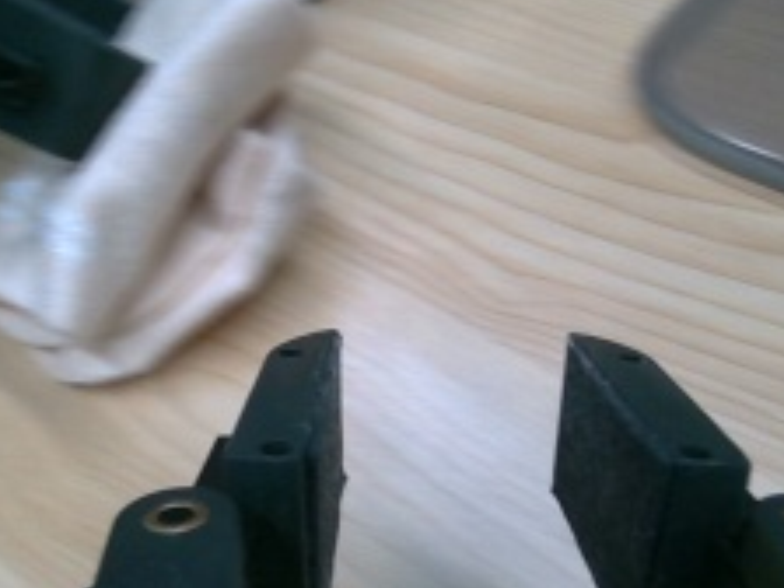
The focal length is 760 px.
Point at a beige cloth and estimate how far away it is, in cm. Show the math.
Pixel: (127, 243)
Edges: (39, 359), (301, 9)
Size in pixels = √((301 − 39)² + (359 − 9)²) = 437 px
Actual size ≈ 9.0 cm
Depth = focal length × actual size ÷ size in pixels = 760 × 9.0 ÷ 437 = 15.7 cm
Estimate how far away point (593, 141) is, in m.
0.192
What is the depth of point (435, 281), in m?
0.168
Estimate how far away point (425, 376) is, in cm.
15.3
